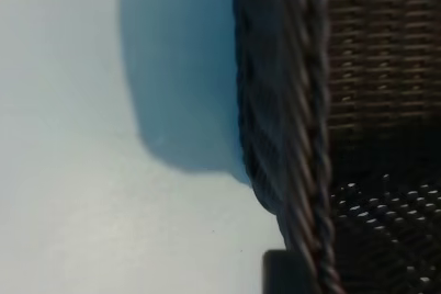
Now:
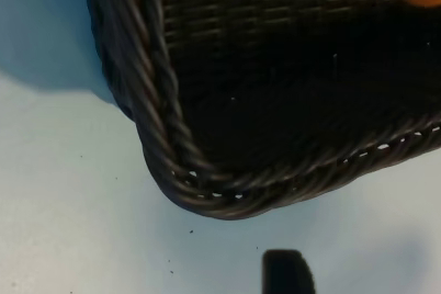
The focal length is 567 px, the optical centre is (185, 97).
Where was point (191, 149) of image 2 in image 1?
[339, 289]
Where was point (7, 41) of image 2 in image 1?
[162, 131]
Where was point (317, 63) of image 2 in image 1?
out of view
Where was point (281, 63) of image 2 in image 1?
[409, 154]
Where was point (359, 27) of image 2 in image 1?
out of view
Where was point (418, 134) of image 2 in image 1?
out of view
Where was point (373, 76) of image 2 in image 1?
out of view
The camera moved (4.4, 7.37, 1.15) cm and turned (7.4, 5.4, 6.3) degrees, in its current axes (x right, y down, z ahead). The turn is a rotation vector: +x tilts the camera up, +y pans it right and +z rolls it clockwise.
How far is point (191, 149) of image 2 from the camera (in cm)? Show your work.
Same point in image 1: (339, 289)
Lens distortion: small
Corrected for the turn = (339, 289) rotated by (-7.4, -5.4, -6.3) degrees = (314, 353)
Parallax in y = 353 - 149 = 204 px
Pixels from centre = 353 - 97 = 256 px
Depth = (focal length * move down - pixels from centre * move ahead) / parallax = (567 * 7.37 - 256 * 1.15) / 204 = (4178.79 - 294.4) / 204 = 3884.39 / 204 = 19.0 cm
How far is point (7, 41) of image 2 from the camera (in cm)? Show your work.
Same point in image 1: (162, 131)
Lens distortion: small
Corrected for the turn = (162, 131) rotated by (-7.4, -5.4, -6.3) degrees = (115, 211)
Parallax in y = 211 - 41 = 170 px
Pixels from centre = 211 - 97 = 114 px
Depth = (focal length * move down - pixels from centre * move ahead) / parallax = (567 * 7.37 - 114 * 1.15) / 170 = (4178.79 - 131.1) / 170 = 4047.69 / 170 = 23.8 cm
